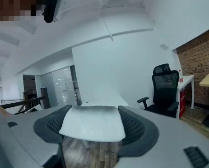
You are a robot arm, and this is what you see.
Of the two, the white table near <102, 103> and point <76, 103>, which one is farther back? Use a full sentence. Measured from the camera, the farther of the white table near <102, 103> and point <76, 103> is point <76, 103>.
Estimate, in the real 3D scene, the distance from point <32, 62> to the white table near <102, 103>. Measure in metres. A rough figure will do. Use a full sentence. Taking depth into account, point <32, 62> and the white table near <102, 103> are 2.9 metres apart.
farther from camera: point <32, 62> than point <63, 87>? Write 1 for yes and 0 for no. 0
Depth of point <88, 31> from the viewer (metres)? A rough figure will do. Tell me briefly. Point <88, 31> is at a depth of 1.5 metres.
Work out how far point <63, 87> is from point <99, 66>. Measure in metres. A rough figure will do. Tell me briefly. Between point <63, 87> and point <99, 66>, the distance is 3.8 metres.
